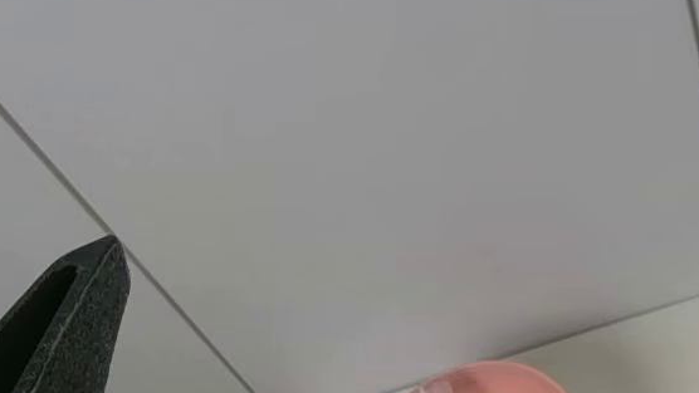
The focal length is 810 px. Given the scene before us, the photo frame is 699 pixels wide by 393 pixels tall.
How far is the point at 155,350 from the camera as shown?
2.133 feet

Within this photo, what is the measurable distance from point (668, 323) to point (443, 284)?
0.583ft

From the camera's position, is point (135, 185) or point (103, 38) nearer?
point (103, 38)

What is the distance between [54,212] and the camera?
56.0 cm

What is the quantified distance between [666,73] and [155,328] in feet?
1.350

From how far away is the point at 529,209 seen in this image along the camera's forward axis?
1.833ft

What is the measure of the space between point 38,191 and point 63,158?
34 mm

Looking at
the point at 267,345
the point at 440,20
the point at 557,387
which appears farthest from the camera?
the point at 267,345

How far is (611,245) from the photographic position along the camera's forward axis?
0.577m

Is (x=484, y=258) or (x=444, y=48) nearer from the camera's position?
(x=444, y=48)

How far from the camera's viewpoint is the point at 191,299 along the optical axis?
0.613 m

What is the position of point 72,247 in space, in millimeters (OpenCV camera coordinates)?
(-193, 37, 576)

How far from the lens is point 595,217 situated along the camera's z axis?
563 mm

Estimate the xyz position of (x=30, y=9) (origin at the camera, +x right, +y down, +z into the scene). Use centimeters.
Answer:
(-17.6, -10.3, 47.2)

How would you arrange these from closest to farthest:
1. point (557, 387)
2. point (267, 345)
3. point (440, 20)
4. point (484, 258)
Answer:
point (440, 20), point (557, 387), point (484, 258), point (267, 345)

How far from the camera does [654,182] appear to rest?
1.785ft

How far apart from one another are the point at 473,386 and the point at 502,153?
167mm

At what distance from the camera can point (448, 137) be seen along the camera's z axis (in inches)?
20.65

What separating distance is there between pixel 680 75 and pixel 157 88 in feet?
1.041

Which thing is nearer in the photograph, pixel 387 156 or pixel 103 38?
pixel 103 38

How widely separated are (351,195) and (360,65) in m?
0.097

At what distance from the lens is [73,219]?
56.3 centimetres

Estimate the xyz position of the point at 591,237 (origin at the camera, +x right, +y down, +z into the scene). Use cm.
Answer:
(17.4, 3.0, 57.4)
